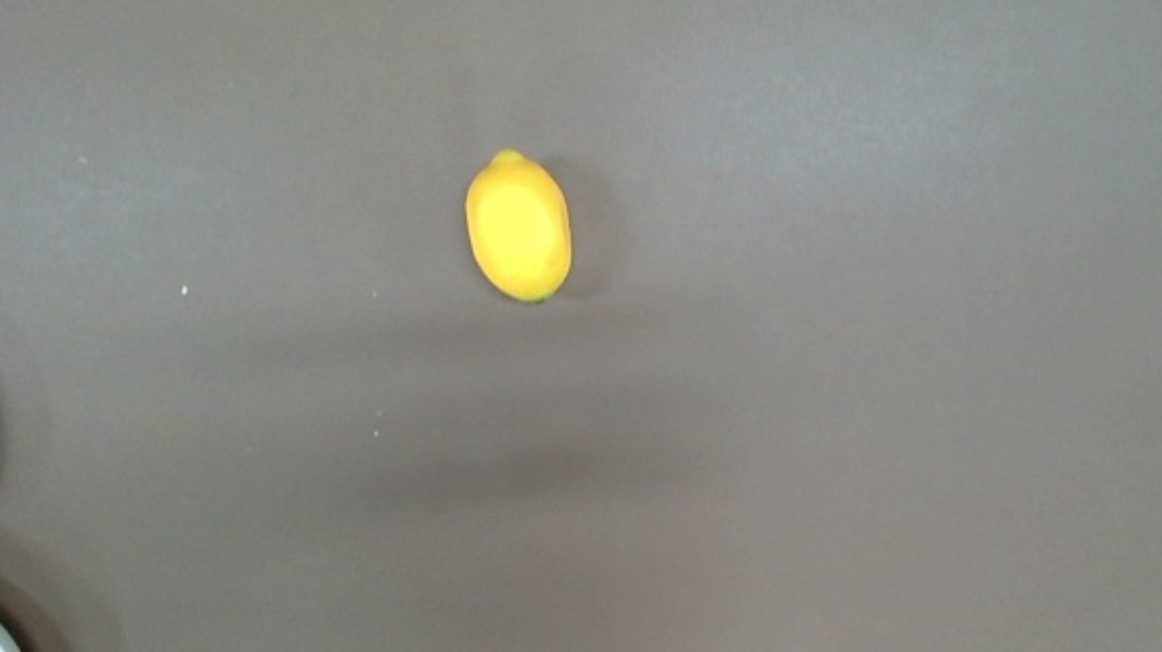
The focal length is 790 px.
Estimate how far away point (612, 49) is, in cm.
48.5
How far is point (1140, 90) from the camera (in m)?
0.478
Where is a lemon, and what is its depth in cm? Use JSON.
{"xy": [518, 225], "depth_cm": 46.0}
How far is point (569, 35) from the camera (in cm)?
48.4
